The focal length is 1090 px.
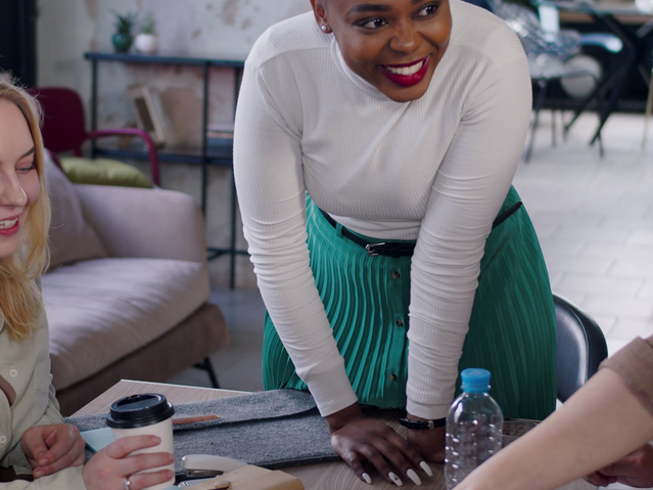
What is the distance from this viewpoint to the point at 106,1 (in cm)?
495

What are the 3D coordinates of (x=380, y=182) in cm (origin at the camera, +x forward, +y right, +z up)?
(170, 8, 10)

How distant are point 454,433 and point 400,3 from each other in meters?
0.60

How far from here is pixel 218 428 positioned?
1.66 meters

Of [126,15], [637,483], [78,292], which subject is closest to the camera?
[637,483]

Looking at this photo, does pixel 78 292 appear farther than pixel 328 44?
Yes

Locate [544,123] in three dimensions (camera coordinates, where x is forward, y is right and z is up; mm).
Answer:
(9744, 1921, 1072)

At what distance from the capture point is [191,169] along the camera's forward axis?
4989 mm

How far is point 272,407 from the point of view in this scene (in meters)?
1.76

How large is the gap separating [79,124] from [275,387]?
119 inches

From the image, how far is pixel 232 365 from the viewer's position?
13.3 ft

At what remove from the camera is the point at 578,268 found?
5.34 metres

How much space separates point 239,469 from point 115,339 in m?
1.79

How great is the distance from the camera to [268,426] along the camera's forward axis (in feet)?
5.51

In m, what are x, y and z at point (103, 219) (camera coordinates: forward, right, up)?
(3.86, -0.79, 0.09)

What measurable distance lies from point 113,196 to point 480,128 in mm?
2414

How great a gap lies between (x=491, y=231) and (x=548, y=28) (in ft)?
24.4

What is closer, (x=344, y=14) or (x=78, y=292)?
(x=344, y=14)

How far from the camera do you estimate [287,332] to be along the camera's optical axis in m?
1.73

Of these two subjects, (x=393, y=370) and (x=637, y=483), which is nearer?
(x=637, y=483)

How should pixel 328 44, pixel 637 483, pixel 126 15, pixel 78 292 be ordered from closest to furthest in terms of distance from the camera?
pixel 637 483, pixel 328 44, pixel 78 292, pixel 126 15

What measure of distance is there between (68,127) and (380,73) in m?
3.22

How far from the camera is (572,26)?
408 inches
